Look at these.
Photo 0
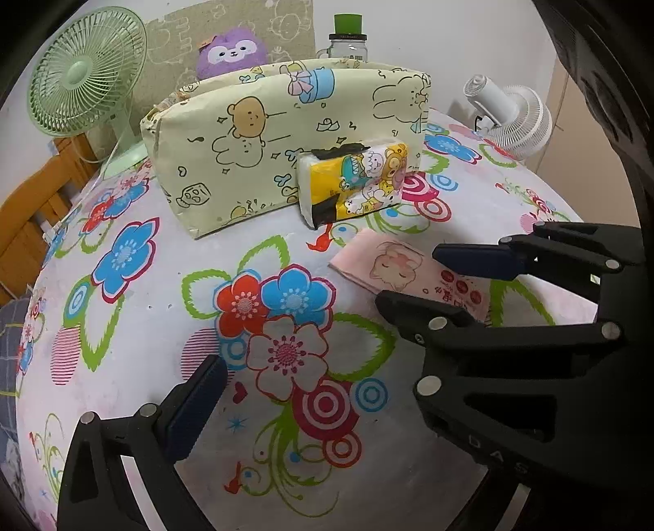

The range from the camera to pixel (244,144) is 12.1 cm.
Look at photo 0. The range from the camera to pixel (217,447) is 9.2 cm.
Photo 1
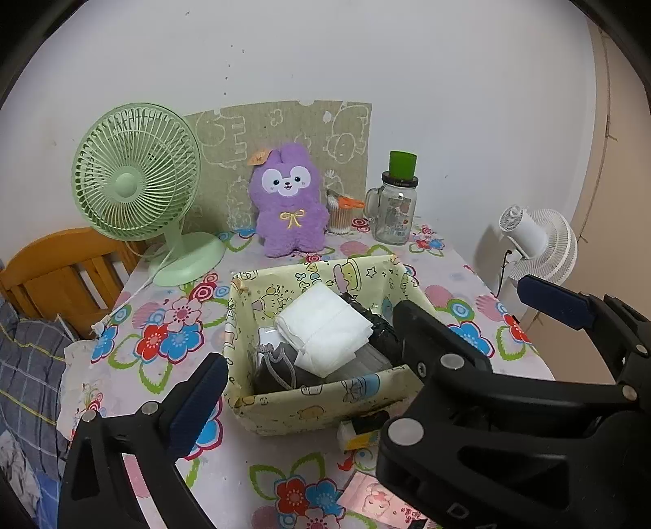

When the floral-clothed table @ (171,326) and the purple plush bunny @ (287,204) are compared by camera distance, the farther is the purple plush bunny.
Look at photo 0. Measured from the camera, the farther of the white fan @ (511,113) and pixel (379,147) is the white fan @ (511,113).
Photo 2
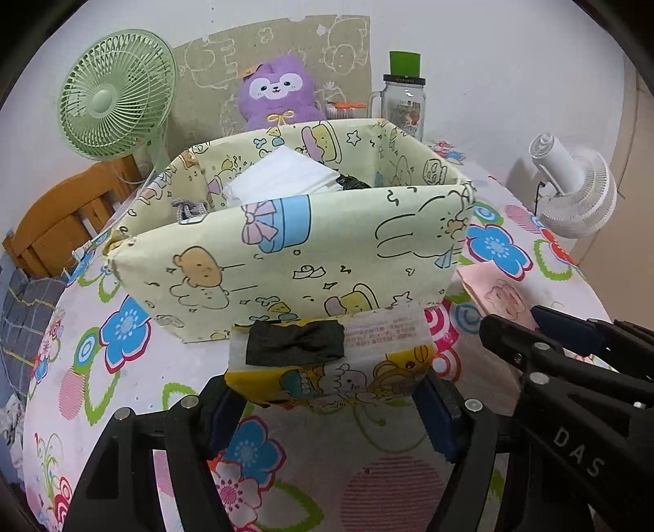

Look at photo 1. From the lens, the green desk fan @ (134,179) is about 23.2 cm away.
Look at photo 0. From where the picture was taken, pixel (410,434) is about 9.5 cm away.
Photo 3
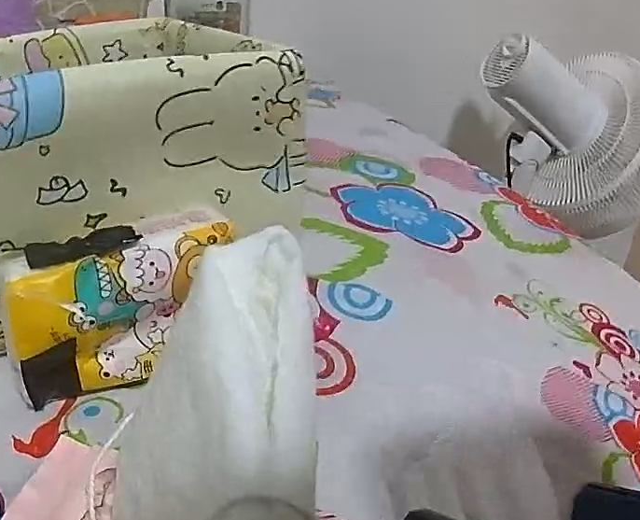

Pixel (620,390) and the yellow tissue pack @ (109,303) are 20.4 cm apart.
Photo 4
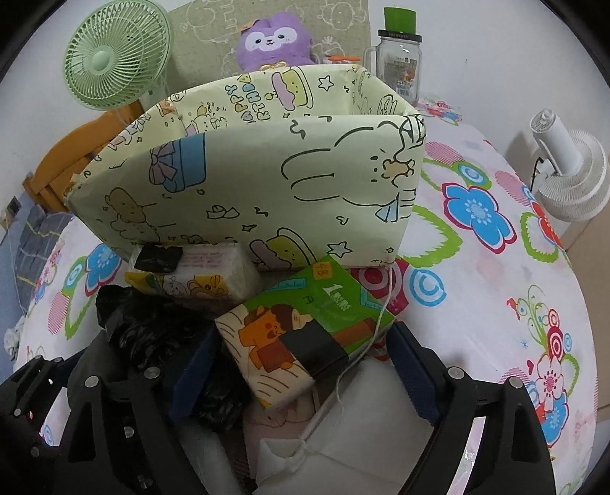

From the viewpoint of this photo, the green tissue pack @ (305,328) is 9.5 cm away.
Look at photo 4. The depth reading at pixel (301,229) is 11.1 cm.
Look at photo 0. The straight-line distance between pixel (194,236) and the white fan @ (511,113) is 80.6 cm.
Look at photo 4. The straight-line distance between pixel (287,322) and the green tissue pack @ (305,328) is 0.8 cm.
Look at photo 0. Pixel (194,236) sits 16.4 cm from the camera.
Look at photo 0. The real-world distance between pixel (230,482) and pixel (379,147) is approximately 20.3 cm.
